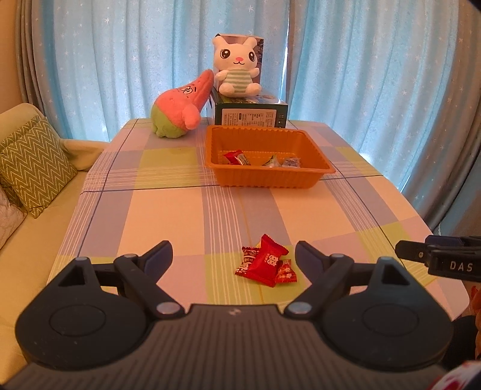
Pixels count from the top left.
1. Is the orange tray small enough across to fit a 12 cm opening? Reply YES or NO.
NO.
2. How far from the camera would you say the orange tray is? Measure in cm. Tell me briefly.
From the viewpoint of this photo, the orange tray is 45 cm away.
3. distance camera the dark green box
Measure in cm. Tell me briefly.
Seen from the camera, the dark green box lies at a depth of 58 cm.
